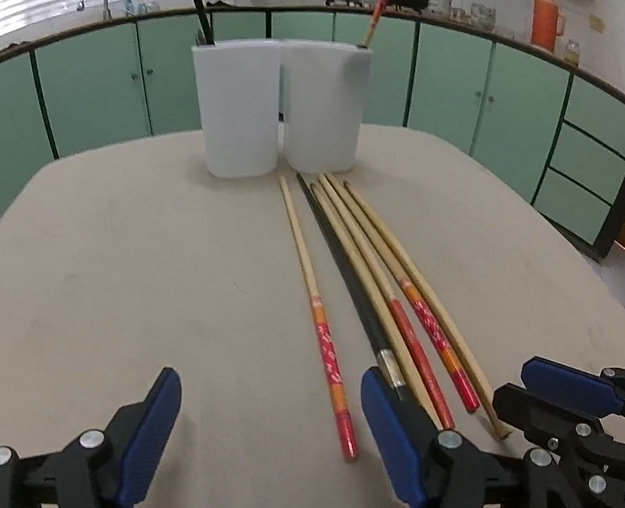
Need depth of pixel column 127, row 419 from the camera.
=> approx. 7.2 cm
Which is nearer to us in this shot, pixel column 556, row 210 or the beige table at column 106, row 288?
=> the beige table at column 106, row 288
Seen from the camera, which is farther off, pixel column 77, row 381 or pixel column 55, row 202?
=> pixel column 55, row 202
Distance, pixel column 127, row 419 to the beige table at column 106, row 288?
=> approx. 13.4 cm
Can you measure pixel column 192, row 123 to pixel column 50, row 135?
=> approx. 78.6 cm
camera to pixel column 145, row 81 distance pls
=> approx. 130.4 cm
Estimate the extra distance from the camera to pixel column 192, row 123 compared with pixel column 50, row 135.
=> approx. 61.2 cm
